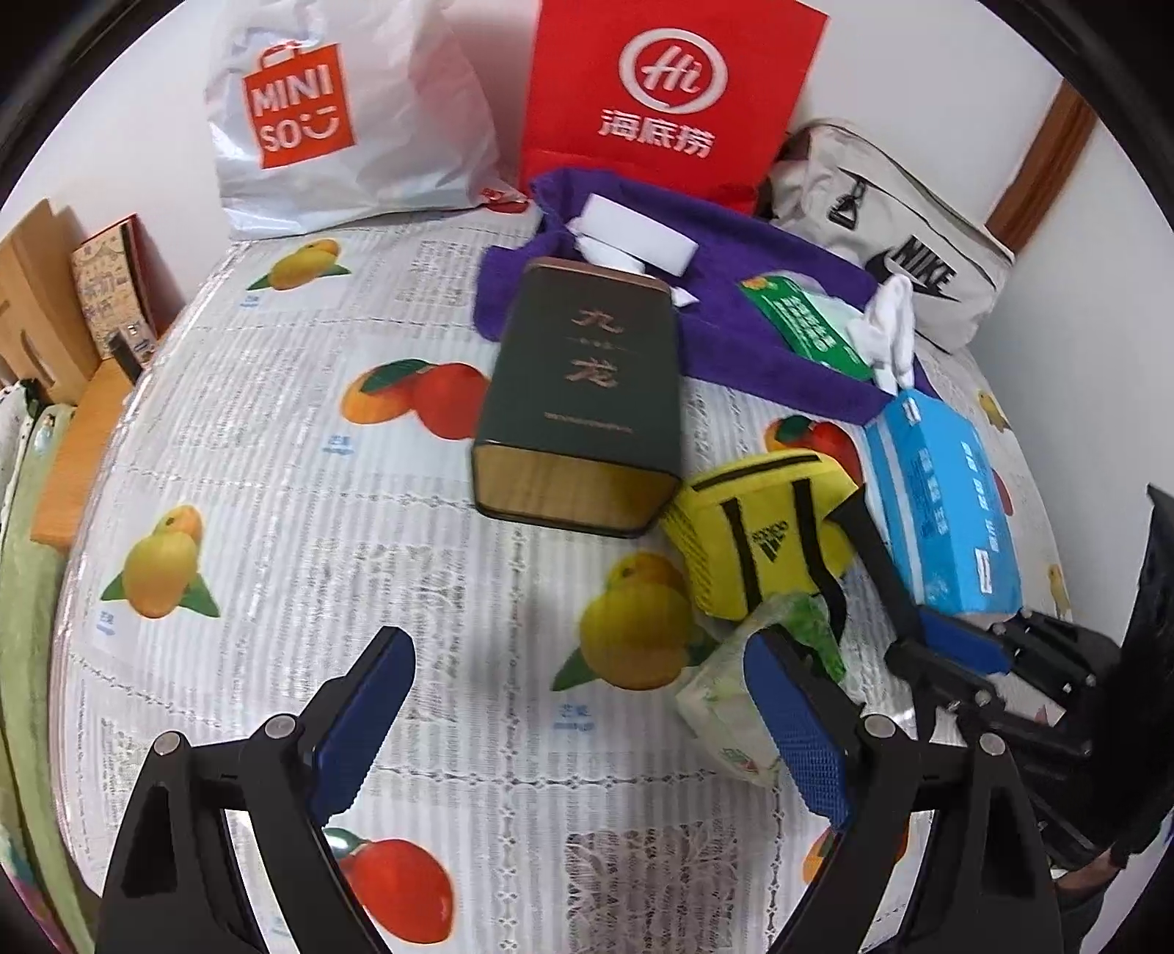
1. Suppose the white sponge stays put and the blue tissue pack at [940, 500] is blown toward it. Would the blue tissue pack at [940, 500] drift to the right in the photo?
no
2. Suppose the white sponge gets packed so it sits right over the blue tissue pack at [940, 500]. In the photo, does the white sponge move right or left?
right
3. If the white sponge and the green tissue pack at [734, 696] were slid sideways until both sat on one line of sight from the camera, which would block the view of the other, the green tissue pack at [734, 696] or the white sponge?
the green tissue pack
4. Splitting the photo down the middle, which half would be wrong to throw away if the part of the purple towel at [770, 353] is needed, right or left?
right
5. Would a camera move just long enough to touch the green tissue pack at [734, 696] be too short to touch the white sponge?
yes
